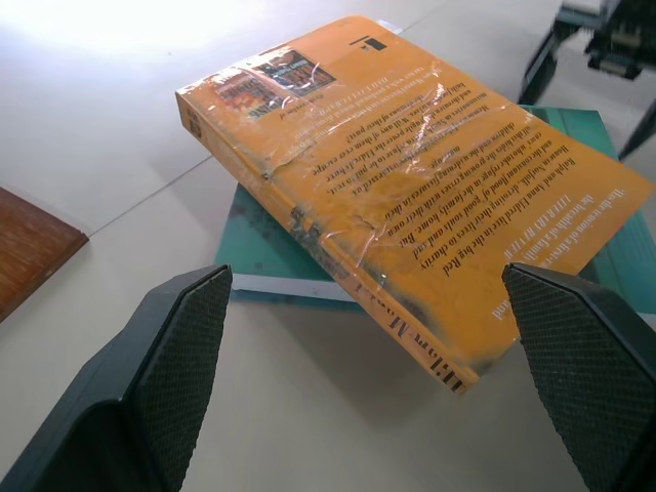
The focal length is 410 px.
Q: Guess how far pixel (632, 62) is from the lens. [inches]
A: around 10.5 in
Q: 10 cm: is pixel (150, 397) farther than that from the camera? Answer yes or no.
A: no
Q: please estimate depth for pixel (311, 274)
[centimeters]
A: around 20.9 cm
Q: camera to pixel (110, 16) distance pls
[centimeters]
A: around 38.4 cm
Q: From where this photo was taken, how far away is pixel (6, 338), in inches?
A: around 8.2 in
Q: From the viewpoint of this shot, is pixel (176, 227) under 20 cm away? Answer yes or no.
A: no
